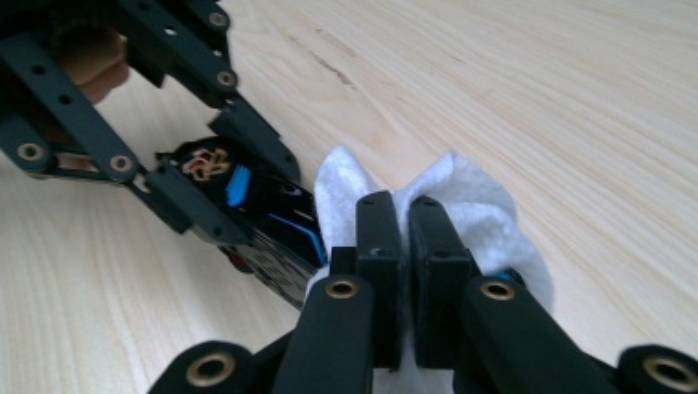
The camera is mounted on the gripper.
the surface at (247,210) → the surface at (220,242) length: 14 millimetres.
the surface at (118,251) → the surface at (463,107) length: 218 millimetres.
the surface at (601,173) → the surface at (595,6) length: 208 millimetres.
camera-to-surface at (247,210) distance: 137 millimetres.
